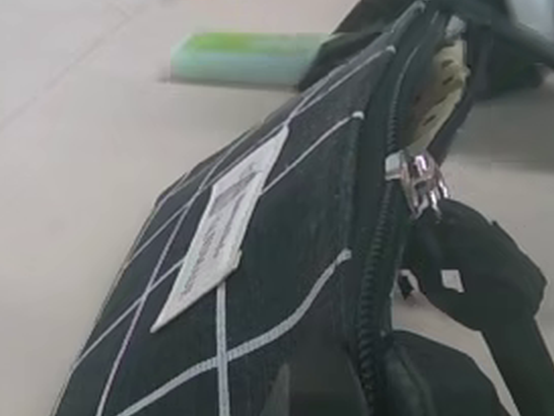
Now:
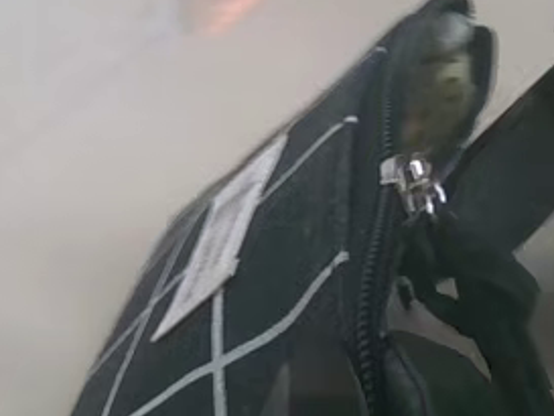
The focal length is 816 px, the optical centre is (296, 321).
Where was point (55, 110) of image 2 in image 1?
[42, 84]
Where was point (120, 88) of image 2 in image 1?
[105, 59]
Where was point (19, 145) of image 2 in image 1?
[8, 120]
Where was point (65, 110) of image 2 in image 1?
[52, 84]
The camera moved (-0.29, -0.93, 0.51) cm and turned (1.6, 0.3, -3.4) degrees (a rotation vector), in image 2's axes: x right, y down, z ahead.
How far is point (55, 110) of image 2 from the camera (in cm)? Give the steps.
Same point in image 1: (42, 84)
Lens distortion: small
Without the rotation = (42, 84) rotated by (-1.6, -0.3, 3.4) degrees = (53, 94)
Parallax in y = 94 − 110 = -16 px
Pixels from centre = 94 − 321 = -227 px
Depth = (focal length × move down − pixels from centre × move ahead) ÷ parallax = (816 × (-0.93) − (-227) × 0.51) ÷ (-16) = (-758.88 − (-115.77)) ÷ (-16) = -643.11 ÷ (-16) = 40.2 cm
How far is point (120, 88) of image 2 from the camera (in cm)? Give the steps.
Same point in image 1: (105, 59)
Lens distortion: small
Without the rotation = (105, 59) rotated by (-1.6, -0.3, 3.4) degrees = (117, 73)
Parallax in y = 73 − 88 = -15 px
Pixels from centre = 73 − 321 = -248 px
Depth = (focal length × move down − pixels from centre × move ahead) ÷ parallax = (816 × (-0.93) − (-248) × 0.51) ÷ (-15) = (-758.88 − (-126.48)) ÷ (-15) = -632.4 ÷ (-15) = 42.2 cm
